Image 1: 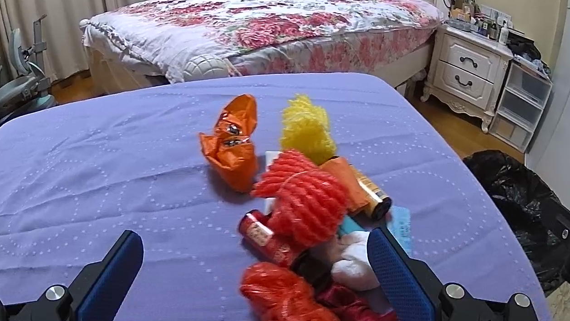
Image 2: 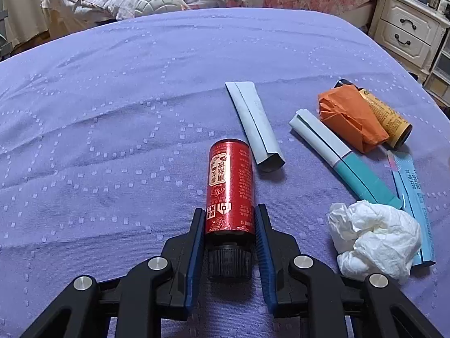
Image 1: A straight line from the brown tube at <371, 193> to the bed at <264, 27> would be 62.1 centimeters long.
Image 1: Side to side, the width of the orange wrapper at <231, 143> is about 4.9 centimeters.
